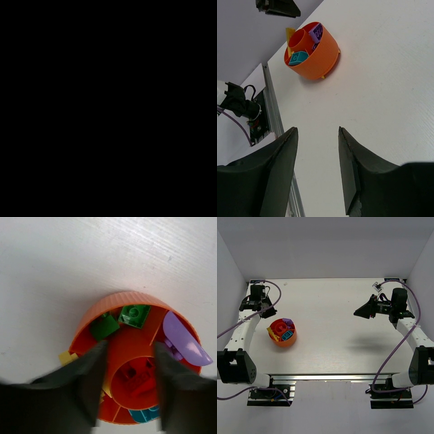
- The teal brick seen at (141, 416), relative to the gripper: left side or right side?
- Right.
